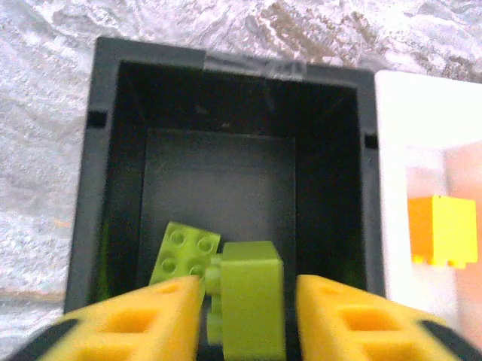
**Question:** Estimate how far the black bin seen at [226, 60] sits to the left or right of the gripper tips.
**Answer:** Roughly 10 millimeters to the left.

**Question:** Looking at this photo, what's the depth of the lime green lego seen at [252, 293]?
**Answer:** The depth is 92 millimeters.

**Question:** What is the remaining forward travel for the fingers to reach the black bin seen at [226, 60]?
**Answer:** 62 millimeters in the pointing direction.

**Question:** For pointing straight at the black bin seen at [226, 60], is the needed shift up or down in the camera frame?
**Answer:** Up, in its own frame.

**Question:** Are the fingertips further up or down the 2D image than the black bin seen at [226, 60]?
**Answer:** In the 2D image, the fingertips appear further down.

